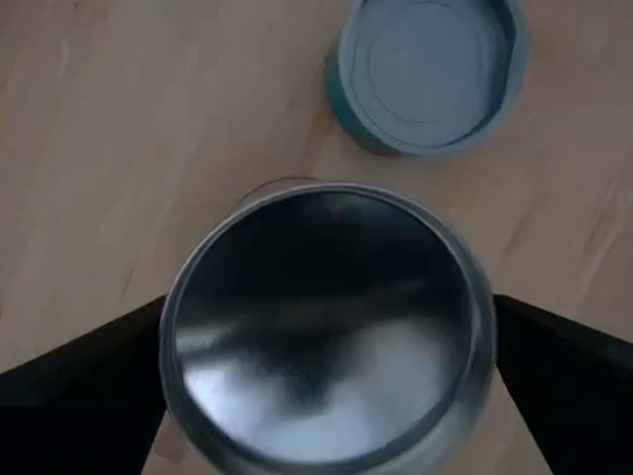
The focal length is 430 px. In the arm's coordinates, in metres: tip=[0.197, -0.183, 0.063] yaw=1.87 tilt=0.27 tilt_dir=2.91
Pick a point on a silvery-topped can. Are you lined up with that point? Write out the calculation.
Silvery-topped can: at (329, 331)
Going straight down, the gripper lands at: (344, 316)
Offset right in the picture ≈ -0.006 m
Offset up in the picture ≈ 0.001 m
Picture right, in the arm's axes = (cos(yaw), sin(yaw)) = (cos(1.87), sin(1.87)) = (-0.295, 0.956)
Picture up, in the arm's axes = (-sin(yaw), cos(yaw)) = (-0.956, -0.295)
Move = offset right × picture right + offset up × picture up = -0.006 × (-0.295, 0.956) + 0.001 × (-0.956, -0.295) = (0.001, -0.006) m
Goal = tip + move = (0.197, -0.183) + (0.001, -0.006) = (0.198, -0.189) m
Length of the move = √(0.001² + (-0.006)²) = 0.006 m
Lined up (within 0.02 m)? 0.006 < 0.02, so yes
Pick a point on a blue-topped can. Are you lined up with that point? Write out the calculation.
Blue-topped can: at (431, 73)
Going straight down, the gripper lands at: (344, 316)
Offset right in the picture ≈ 0.040 m
Offset up in the picture ≈ 0.072 m
Picture right, in the arm's axes = (cos(yaw), sin(yaw)) = (cos(1.87), sin(1.87)) = (-0.295, 0.956)
Picture up, in the arm's axes = (-sin(yaw), cos(yaw)) = (-0.956, -0.295)
Move = offset right × picture right + offset up × picture up = 0.040 × (-0.295, 0.956) + 0.072 × (-0.956, -0.295) = (-0.081, 0.017) m
Goal = tip + move = (0.197, -0.183) + (-0.081, 0.017) = (0.116, -0.166) m
Length of the move = √((-0.081)² + 0.017²) = 0.083 m
Lined up (within 0.02 m)? 0.083 ≥ 0.02, so no
